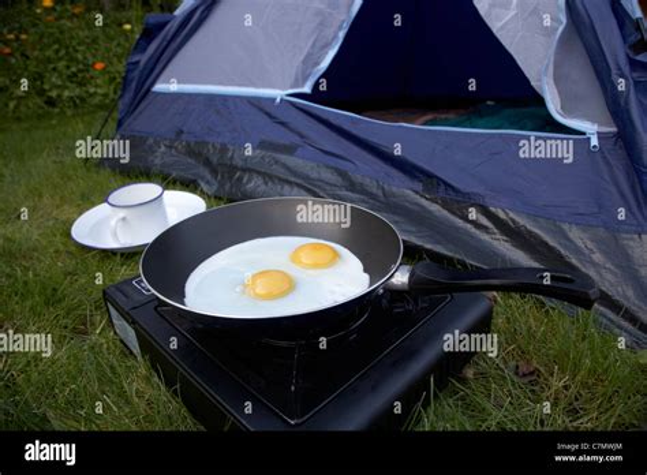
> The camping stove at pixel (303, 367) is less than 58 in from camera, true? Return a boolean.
True
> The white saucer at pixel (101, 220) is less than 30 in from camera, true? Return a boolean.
False
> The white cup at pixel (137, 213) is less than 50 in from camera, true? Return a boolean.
True
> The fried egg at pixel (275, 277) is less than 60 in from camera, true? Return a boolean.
True
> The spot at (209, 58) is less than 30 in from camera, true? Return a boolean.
False
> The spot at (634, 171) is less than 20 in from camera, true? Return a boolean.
False
